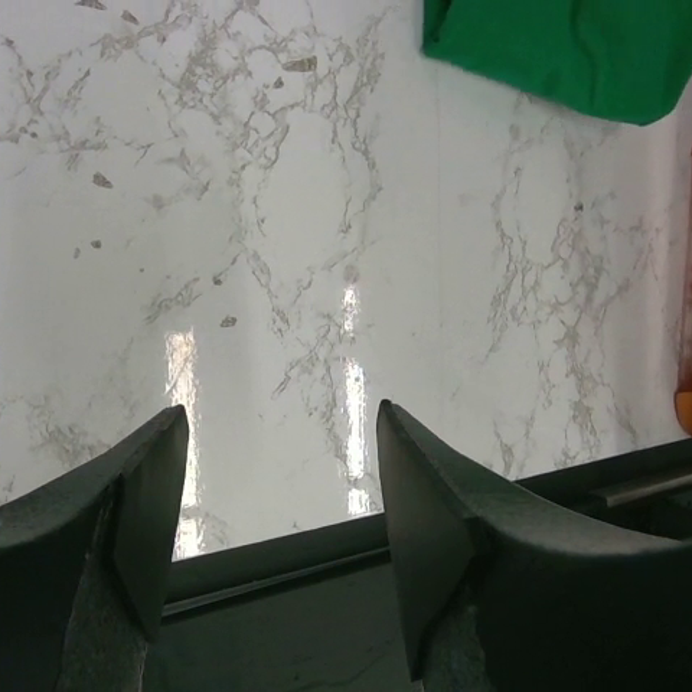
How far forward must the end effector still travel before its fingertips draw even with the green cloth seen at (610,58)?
Still 0.346m.
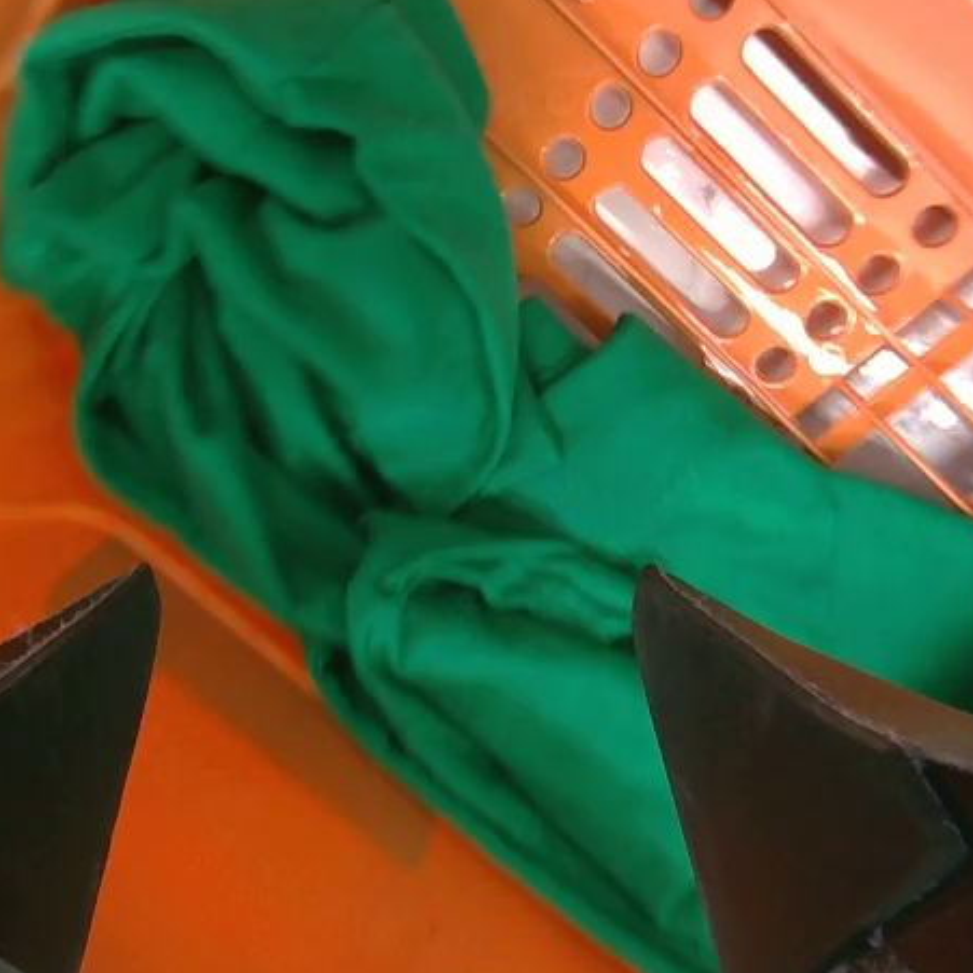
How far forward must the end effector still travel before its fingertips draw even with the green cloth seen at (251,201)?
Still 0.082m.
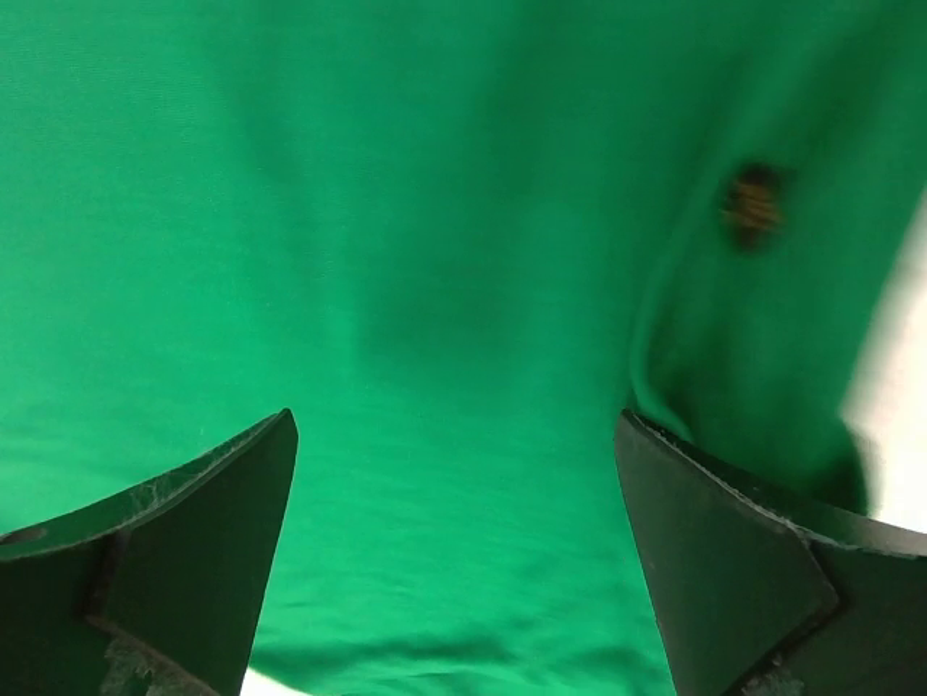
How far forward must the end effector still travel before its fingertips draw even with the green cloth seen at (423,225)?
Still 0.037m.
